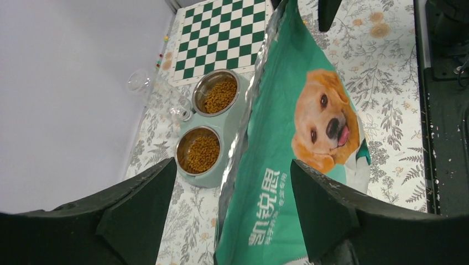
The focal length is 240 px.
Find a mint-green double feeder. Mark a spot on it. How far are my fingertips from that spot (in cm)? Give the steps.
Where the fingertips would meet: pixel (232, 165), depth ≈ 14.9 cm
Mint-green double feeder: pixel (217, 125), depth ≈ 55.3 cm
Forward = object depth − fingertip depth = 55.3 − 14.9 = 40.4 cm
Right of the fingertips ≈ -4.0 cm
Down from the fingertips ≈ -4.1 cm
Total distance = √(forward² + right² + down²) = √(40.4² + (-4.0)² + (-4.1)²) = 40.8 cm
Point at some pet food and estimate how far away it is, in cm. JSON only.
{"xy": [204, 150], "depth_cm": 57.3}
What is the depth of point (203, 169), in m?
0.562
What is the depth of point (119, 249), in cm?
8.0
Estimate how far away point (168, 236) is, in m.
0.562
